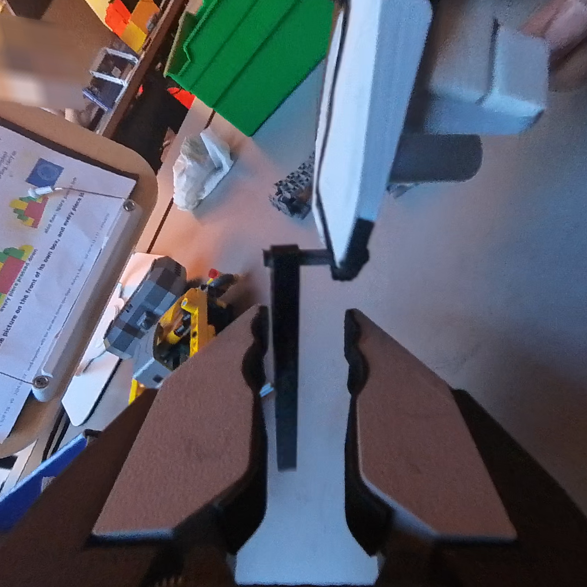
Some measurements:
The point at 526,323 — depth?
14.4 cm

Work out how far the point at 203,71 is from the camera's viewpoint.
42.2 cm

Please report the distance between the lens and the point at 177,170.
52.2 cm

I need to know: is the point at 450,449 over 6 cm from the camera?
yes

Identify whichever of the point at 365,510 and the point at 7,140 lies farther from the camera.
the point at 7,140

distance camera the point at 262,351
11.7 cm

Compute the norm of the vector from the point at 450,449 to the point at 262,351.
6.2 cm

